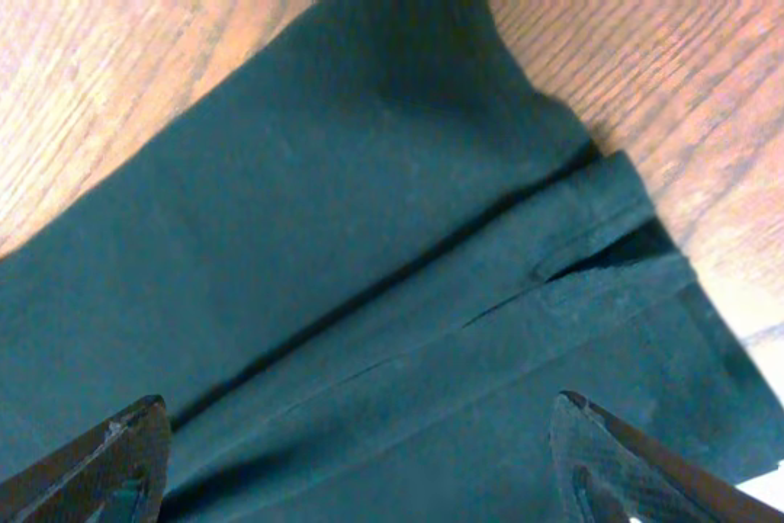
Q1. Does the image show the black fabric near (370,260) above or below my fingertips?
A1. above

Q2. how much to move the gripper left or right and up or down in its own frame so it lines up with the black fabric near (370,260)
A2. 0.6cm to the right / 2.4cm down

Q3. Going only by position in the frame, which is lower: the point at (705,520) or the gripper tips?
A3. the point at (705,520)

